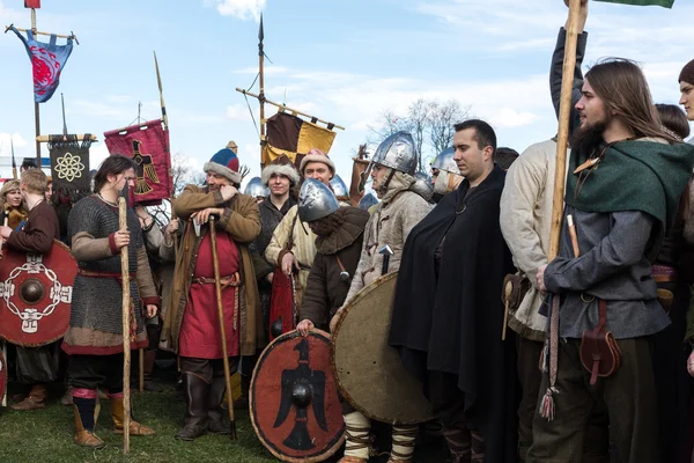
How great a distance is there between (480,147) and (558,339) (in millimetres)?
1455

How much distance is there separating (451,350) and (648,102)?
1.62 m

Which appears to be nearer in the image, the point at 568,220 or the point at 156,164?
the point at 568,220

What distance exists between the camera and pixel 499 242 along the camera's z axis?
431cm

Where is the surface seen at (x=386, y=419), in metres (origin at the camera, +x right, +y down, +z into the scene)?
(0.22, 1.04, 4.79)

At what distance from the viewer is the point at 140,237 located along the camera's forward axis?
6.04 meters

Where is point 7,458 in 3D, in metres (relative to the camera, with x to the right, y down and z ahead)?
(-2.08, 1.39, 5.30)

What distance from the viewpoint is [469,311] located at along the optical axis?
421 cm

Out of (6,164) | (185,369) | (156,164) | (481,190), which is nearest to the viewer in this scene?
(481,190)

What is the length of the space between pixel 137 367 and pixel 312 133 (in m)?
5.21

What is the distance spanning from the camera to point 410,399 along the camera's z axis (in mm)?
4816

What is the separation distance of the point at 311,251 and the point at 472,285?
1.95 metres

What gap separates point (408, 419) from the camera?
4.81 meters

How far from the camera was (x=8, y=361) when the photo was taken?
7285mm

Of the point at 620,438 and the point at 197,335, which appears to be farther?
the point at 197,335

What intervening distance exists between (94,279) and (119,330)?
38 cm

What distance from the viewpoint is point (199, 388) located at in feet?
19.4

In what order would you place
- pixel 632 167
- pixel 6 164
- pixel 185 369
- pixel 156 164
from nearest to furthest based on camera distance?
pixel 632 167 < pixel 185 369 < pixel 156 164 < pixel 6 164

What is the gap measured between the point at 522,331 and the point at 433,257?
0.84 m

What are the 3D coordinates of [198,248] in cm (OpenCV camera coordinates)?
(-102, 12, 595)

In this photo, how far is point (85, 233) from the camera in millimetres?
5629

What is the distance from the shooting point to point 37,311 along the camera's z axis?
6.67 meters
